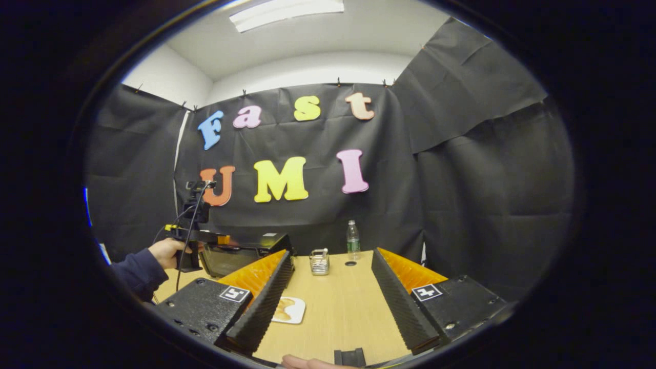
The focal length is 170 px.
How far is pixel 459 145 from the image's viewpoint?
1.994 feet

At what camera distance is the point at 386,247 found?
96.3cm

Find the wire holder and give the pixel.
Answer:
(319, 262)

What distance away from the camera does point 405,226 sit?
3.207 ft

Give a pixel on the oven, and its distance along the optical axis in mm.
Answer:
(241, 252), 476 mm

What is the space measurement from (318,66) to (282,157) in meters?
1.317

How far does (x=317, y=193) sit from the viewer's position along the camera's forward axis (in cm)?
101.4

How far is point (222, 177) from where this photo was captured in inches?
40.09

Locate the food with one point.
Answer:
[284,314]

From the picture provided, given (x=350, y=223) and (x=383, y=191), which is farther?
(x=383, y=191)

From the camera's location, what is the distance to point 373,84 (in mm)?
1191

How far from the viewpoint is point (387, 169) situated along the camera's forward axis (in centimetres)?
104.4

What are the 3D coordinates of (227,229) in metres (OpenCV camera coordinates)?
(-0.710, 0.329, 0.961)

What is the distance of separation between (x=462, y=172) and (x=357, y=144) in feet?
2.284

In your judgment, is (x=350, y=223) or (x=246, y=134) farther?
(x=246, y=134)

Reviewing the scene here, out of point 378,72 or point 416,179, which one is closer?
point 416,179

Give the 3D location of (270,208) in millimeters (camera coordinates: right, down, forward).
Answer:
(-371, 149, 998)

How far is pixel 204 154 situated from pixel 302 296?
1.319 meters

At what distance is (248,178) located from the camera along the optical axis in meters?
1.024

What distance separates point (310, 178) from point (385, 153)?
54.3cm
